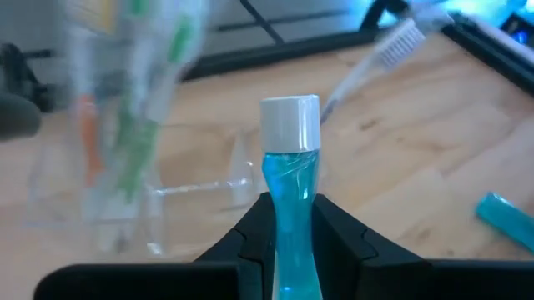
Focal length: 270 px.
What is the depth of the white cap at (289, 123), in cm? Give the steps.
Actual size ≈ 1.9 cm
Opposite edges: (289, 96), (291, 152)
Size in the image = √((291 - 289)² + (152 - 96)²) = 56 px
Depth = focal length · actual size / size in the image = 270 · 1.9 / 56 = 9.2 cm
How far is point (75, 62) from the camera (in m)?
0.136
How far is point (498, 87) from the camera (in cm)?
46.7
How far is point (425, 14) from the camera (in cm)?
17.0
